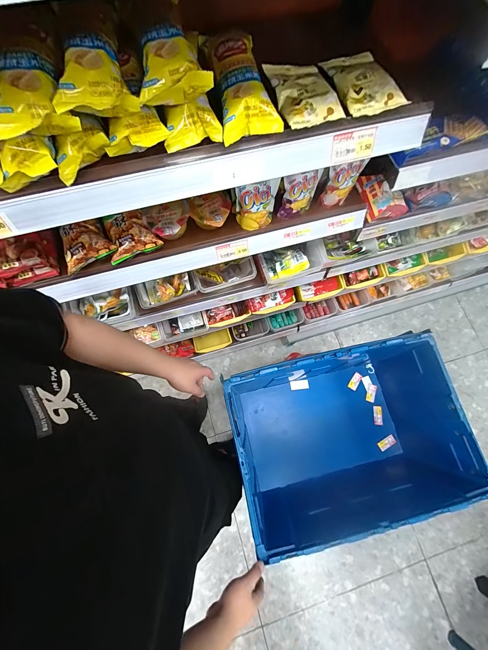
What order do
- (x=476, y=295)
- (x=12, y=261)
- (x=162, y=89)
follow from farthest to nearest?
1. (x=476, y=295)
2. (x=12, y=261)
3. (x=162, y=89)

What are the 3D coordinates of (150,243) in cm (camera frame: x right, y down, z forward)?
(-18.3, -16.1, 51.3)

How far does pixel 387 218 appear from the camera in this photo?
658 millimetres

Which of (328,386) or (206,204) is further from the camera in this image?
(328,386)

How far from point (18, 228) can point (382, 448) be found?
111.3 centimetres

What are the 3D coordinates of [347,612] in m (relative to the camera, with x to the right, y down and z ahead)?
(0.450, 1.247, 1.133)

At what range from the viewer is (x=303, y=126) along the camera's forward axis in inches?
14.56

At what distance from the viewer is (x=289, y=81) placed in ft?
1.277

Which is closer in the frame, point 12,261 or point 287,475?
point 12,261

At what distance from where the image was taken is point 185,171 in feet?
1.163

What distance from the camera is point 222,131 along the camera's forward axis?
1.104ft

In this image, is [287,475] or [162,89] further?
[287,475]

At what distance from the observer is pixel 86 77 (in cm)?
26.4

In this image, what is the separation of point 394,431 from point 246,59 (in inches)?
42.07

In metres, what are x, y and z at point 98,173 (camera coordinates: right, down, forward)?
(-0.186, -0.193, 0.334)

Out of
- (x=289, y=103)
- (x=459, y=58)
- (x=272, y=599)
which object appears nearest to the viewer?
(x=289, y=103)

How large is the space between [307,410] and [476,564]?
1.173 meters

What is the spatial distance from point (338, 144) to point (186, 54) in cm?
23.4

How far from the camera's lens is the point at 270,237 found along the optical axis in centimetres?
57.0

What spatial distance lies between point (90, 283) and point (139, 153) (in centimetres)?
28.6

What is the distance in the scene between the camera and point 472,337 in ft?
5.083

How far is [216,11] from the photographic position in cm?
36.8

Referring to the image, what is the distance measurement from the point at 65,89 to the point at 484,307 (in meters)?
2.144
